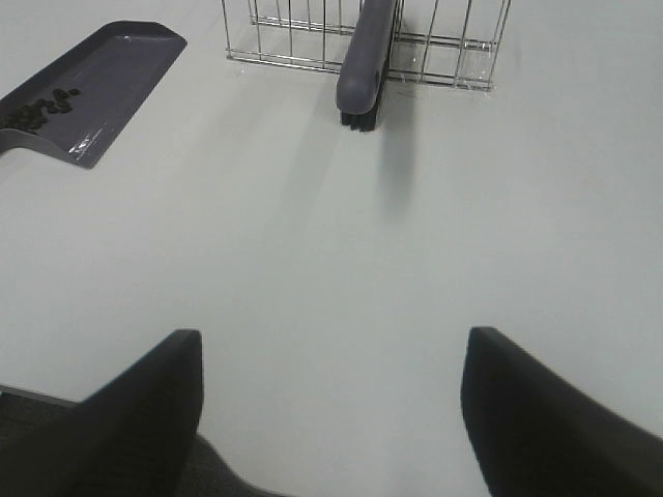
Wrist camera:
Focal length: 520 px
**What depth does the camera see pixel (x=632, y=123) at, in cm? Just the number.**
53.5

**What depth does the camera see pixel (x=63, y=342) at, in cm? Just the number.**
37.5

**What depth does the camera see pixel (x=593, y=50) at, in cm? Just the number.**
61.8

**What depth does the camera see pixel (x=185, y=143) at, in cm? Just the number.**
50.8

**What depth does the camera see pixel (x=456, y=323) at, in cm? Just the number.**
38.7

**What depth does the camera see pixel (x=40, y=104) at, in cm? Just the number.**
53.7

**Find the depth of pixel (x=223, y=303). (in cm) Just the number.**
39.6

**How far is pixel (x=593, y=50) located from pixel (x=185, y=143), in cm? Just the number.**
48.1

